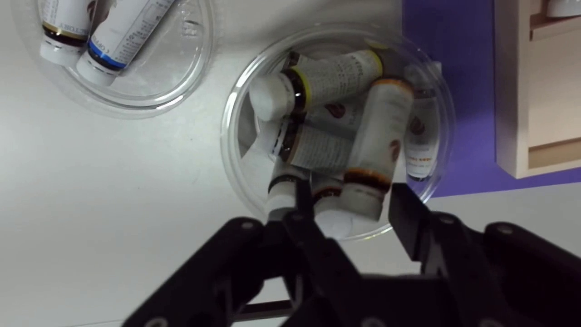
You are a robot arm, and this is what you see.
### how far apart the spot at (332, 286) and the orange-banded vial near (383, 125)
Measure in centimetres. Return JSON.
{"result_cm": 10.7}

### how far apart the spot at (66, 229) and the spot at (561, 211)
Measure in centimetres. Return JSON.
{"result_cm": 40.4}

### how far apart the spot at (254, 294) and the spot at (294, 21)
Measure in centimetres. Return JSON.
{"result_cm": 16.7}

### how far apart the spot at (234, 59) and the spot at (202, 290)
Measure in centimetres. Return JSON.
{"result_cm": 17.1}

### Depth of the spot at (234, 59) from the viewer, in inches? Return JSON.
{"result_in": 8.8}

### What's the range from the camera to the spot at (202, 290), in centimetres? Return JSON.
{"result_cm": 8.7}

